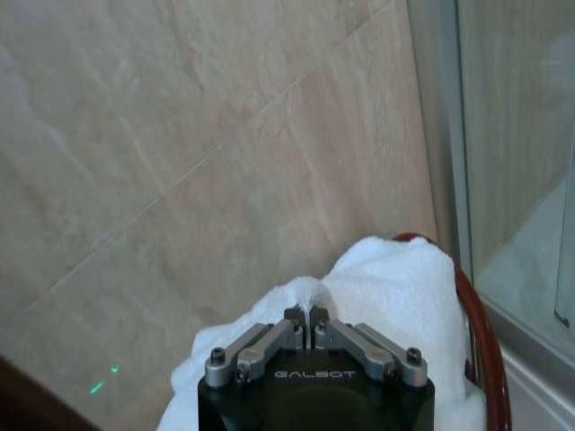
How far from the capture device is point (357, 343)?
14.6 centimetres

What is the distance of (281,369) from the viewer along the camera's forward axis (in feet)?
0.456
